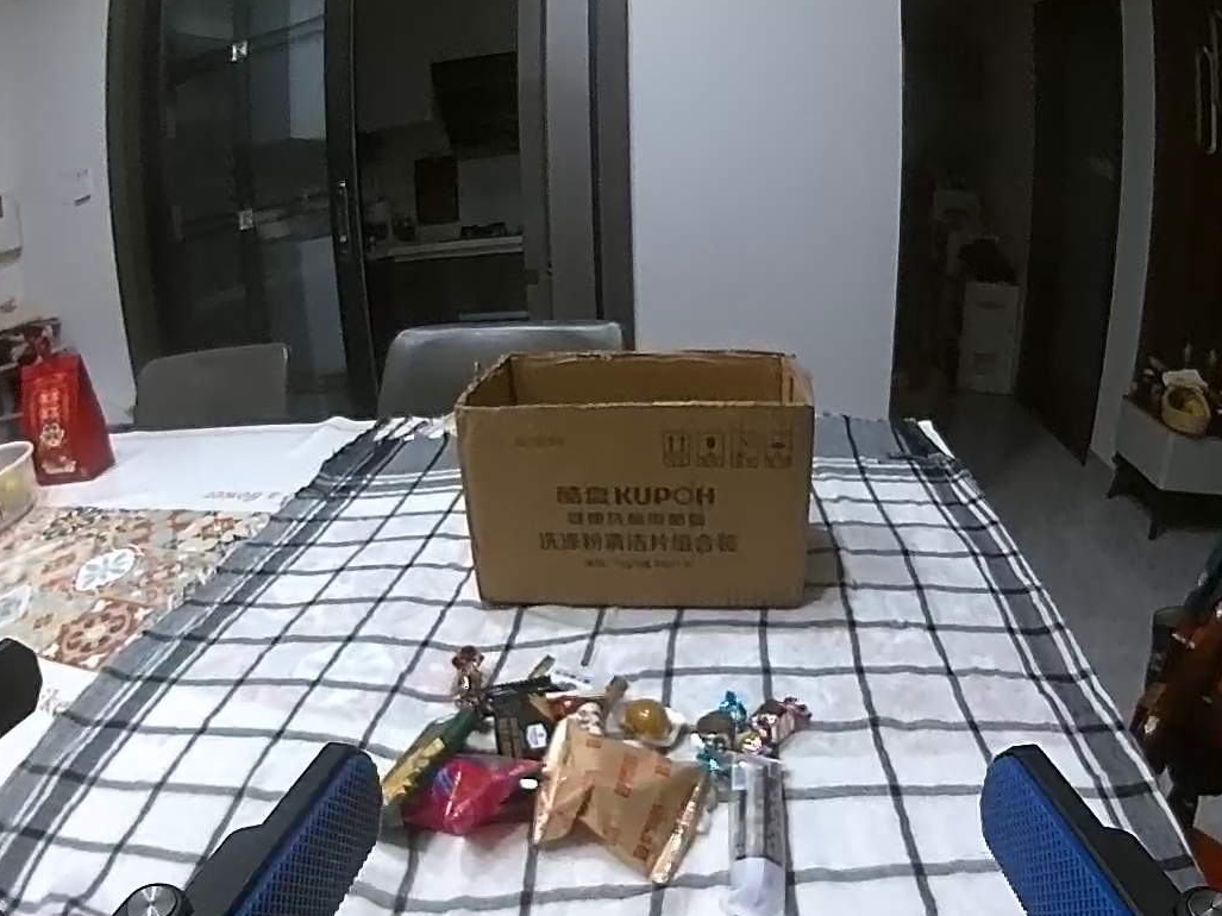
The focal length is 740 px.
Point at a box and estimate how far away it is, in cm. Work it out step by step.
Pixel: (621, 476)
Endpoints: (463, 479), (809, 479)
Size in pixels = 809 - 463 = 346 px
Physical size ~ 22.8 cm
Distance = focal length * physical size / size in pixels = 740 * 22.8 / 346 = 48.8 cm
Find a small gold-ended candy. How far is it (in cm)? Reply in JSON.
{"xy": [647, 722], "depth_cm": 39.7}
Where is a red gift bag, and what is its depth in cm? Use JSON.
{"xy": [66, 427], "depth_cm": 77.4}
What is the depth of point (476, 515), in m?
0.488
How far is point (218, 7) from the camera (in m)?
1.349
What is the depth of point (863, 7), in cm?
125.6
